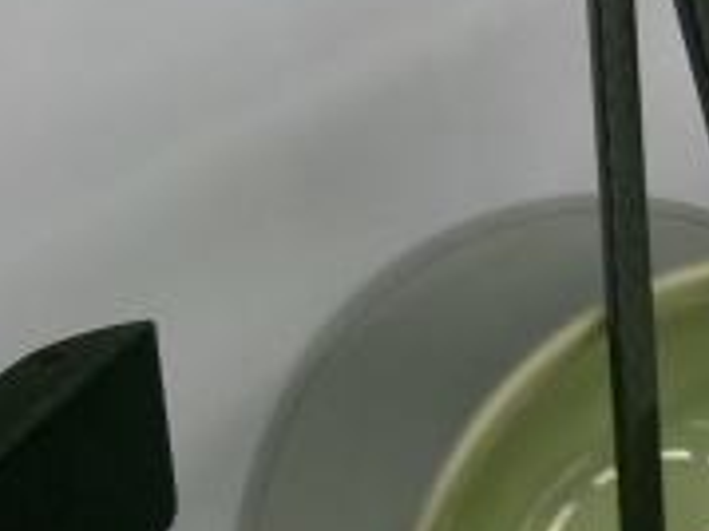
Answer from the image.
deeper of point x=584, y=322 and point x=326, y=307 ... Point x=326, y=307.
estimated depth of point x=532, y=81 ... 198 mm.
lens-to-point x=275, y=358 distance ... 185 mm.
line length point x=326, y=307 to point x=275, y=358 ... 15 mm.
camera range to point x=45, y=279 ... 190 mm.
